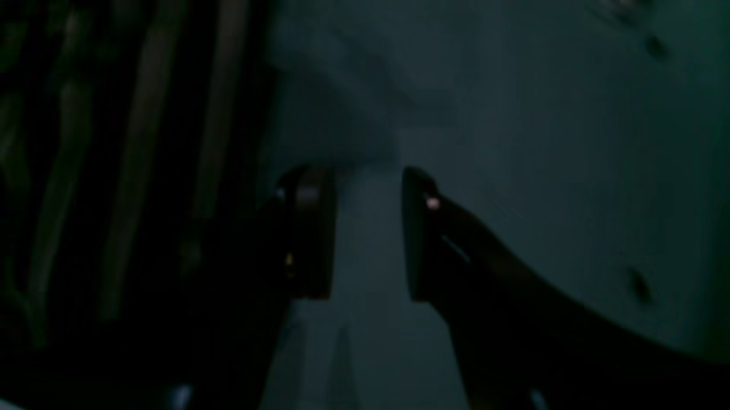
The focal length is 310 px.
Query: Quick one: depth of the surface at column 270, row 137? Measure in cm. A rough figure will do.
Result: Estimated at 21cm.
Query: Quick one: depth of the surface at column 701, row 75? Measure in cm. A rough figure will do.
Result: Estimated at 26cm.
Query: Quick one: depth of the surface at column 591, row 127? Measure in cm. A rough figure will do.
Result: Estimated at 25cm.
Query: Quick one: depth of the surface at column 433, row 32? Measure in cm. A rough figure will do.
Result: Estimated at 23cm.
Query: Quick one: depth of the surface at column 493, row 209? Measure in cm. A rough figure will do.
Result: Estimated at 23cm.
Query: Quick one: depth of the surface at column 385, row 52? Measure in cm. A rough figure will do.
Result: Estimated at 23cm.
